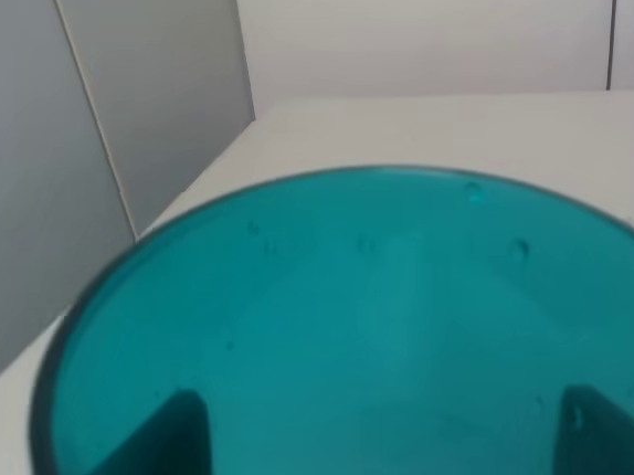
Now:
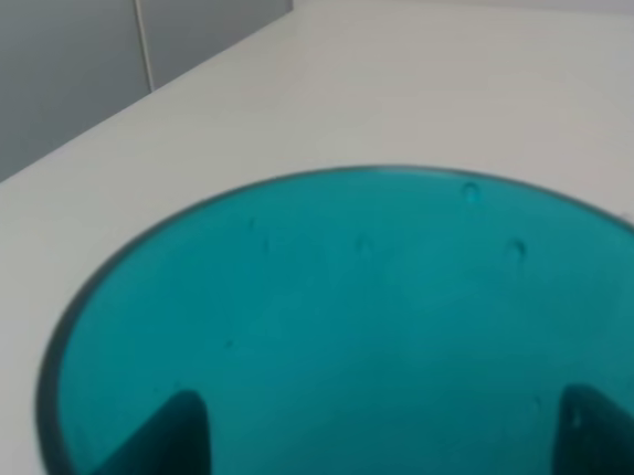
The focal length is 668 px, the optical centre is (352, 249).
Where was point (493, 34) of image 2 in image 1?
[439, 128]
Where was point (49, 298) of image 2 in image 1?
out of view
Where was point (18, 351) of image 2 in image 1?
out of view
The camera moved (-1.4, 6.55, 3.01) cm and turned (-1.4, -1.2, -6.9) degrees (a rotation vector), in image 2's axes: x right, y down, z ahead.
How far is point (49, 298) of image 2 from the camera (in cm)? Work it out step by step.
In image 1: out of view, so can't triangulate
Depth ~ 23.1 cm
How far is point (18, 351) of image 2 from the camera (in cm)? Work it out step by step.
In image 1: out of view, so can't triangulate
Depth ~ 20.7 cm
